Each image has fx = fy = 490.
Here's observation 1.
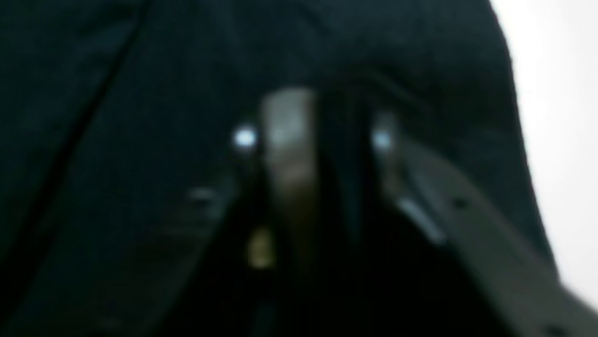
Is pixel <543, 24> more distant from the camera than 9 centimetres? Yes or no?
Yes.
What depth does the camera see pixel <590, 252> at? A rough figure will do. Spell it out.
Twelve centimetres.
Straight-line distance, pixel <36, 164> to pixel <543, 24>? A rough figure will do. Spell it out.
Seventeen centimetres.
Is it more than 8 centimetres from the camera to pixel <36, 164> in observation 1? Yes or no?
Yes.
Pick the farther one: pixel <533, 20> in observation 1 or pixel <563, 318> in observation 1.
Pixel <533, 20> in observation 1.
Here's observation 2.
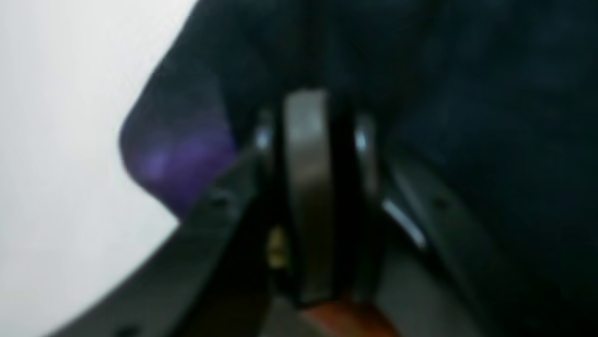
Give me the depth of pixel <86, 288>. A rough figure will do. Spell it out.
Nineteen centimetres.
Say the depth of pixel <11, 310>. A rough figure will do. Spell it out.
Twenty-one centimetres.
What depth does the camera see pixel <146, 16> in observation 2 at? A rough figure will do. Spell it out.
Twenty-two centimetres.
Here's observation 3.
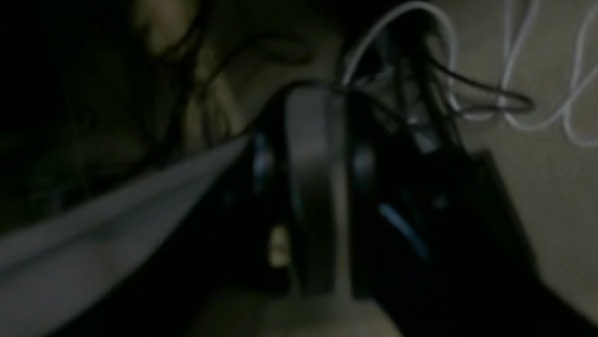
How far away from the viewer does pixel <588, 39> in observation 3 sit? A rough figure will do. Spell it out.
Fifty-nine centimetres.
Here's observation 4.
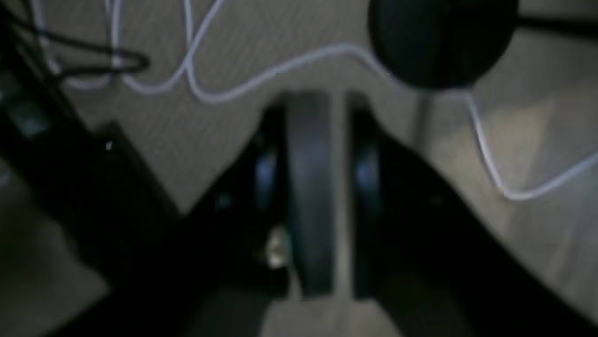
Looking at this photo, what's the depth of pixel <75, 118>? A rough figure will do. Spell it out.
Sixty-one centimetres.
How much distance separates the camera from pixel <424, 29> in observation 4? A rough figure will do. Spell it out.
Sixty-seven centimetres.
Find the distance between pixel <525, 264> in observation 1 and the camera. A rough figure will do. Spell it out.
Seven centimetres.
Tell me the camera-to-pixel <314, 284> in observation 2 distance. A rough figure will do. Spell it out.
Ten centimetres.
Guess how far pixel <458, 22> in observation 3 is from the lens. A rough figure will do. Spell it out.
Sixty-five centimetres.
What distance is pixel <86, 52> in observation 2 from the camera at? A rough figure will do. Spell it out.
Twenty-three centimetres.
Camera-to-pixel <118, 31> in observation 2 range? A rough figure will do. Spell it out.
Twenty-two centimetres.
